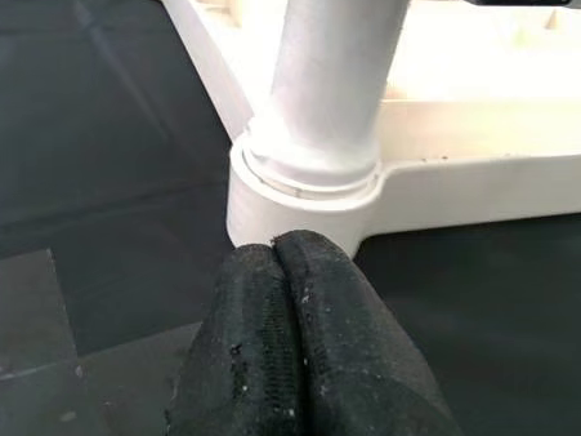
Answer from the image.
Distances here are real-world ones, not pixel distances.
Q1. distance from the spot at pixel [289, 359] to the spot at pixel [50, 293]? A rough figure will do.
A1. In the real scene, the spot at pixel [289, 359] and the spot at pixel [50, 293] are separated by 13 centimetres, point to point.

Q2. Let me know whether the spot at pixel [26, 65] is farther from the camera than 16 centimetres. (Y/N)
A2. Y

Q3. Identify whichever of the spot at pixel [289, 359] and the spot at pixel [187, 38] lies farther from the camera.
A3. Comparing the spot at pixel [187, 38] and the spot at pixel [289, 359], the more distant object is the spot at pixel [187, 38].

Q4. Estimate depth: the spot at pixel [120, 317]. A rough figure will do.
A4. The estimated depth of the spot at pixel [120, 317] from the camera is 17 centimetres.

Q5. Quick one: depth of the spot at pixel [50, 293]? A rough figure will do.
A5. The spot at pixel [50, 293] appears at a camera distance of 17 centimetres.

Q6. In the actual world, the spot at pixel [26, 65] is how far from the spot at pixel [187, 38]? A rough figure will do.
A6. The spot at pixel [26, 65] and the spot at pixel [187, 38] are 10 centimetres apart.

